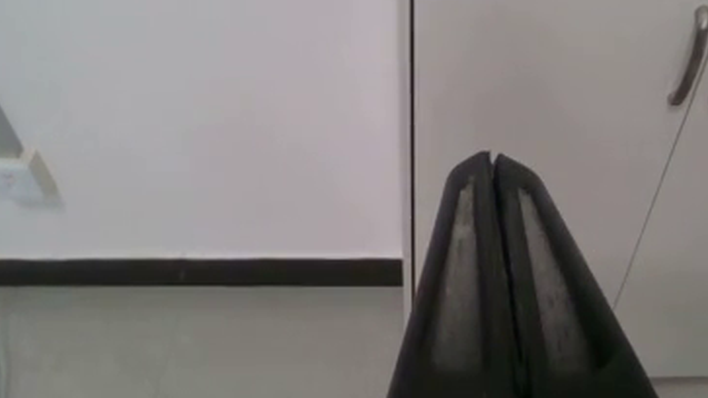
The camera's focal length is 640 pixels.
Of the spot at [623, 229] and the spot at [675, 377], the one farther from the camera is the spot at [675, 377].
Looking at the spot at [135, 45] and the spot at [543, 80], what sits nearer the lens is the spot at [543, 80].
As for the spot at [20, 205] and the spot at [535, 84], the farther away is the spot at [20, 205].
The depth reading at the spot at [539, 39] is 18.7 inches.
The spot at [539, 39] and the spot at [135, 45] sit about 21.5 inches from each other.
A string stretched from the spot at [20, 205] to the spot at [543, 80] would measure 34.1 inches.
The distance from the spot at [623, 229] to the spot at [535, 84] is 8.7 inches.
